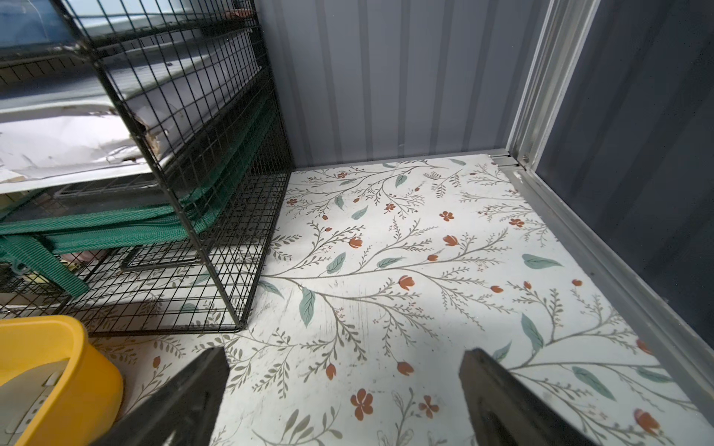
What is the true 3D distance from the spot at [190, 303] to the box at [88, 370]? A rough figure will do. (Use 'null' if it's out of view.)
About 9 cm
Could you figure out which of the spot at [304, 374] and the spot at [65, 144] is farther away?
The spot at [304, 374]
